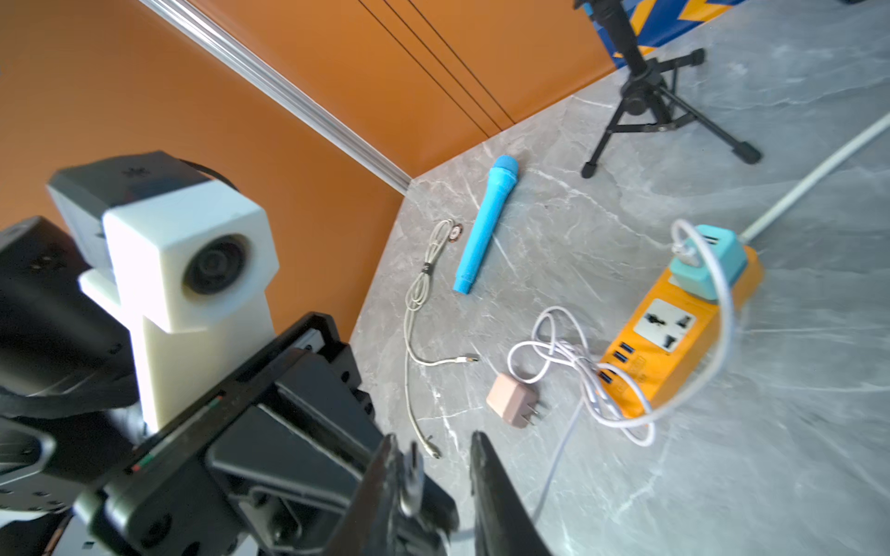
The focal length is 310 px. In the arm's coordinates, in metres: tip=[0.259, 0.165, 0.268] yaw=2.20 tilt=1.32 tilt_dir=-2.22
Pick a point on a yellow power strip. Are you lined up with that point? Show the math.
Yellow power strip: at (665, 338)
Where the gripper would land if it went straight down: (703, 519)
Error right in the image ≈ 0.034 m (as if seen from straight overhead; perspective puts the point's pixel left of the landing spot)
Error up in the image ≈ 0.109 m
Image right, in the arm's axes = (cos(yaw), sin(yaw)) = (cos(2.20), sin(2.20)) = (-0.589, 0.808)
Image up, in the arm's axes = (-sin(yaw), cos(yaw)) = (-0.808, -0.589)
Move = error right · image right + error up · image up = 0.034 · (-0.589, 0.808) + 0.109 · (-0.808, -0.589) = (-0.108, -0.037) m
Goal = tip + move = (0.259, 0.165) + (-0.108, -0.037) = (0.151, 0.128) m
Length of the move = √((-0.108)² + (-0.037)²) = 0.114 m
Lined up (within 0.02 m)? 0.114 ≥ 0.02, so no
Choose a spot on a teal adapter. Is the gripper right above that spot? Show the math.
Teal adapter: at (693, 276)
Where the gripper would land if it went straight down: (703, 519)
Error right in the image ≈ 0.074 m (as if seen from straight overhead; perspective puts the point's pixel left of the landing spot)
Error up in the image ≈ 0.120 m
Image right, in the arm's axes = (cos(yaw), sin(yaw)) = (cos(2.20), sin(2.20)) = (-0.589, 0.808)
Image up, in the arm's axes = (-sin(yaw), cos(yaw)) = (-0.808, -0.589)
Move = error right · image right + error up · image up = 0.074 · (-0.589, 0.808) + 0.120 · (-0.808, -0.589) = (-0.141, -0.011) m
Goal = tip + move = (0.259, 0.165) + (-0.141, -0.011) = (0.118, 0.154) m
Length of the move = √((-0.141)² + (-0.011)²) = 0.141 m
Lined up (within 0.02 m)? 0.141 ≥ 0.02, so no
